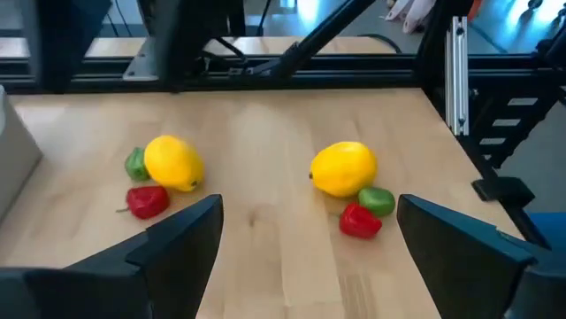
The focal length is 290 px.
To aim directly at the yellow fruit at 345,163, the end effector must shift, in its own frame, down.
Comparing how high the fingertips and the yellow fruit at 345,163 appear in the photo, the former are lower.
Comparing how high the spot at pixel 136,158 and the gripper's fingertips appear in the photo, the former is higher.
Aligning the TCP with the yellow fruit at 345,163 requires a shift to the right.
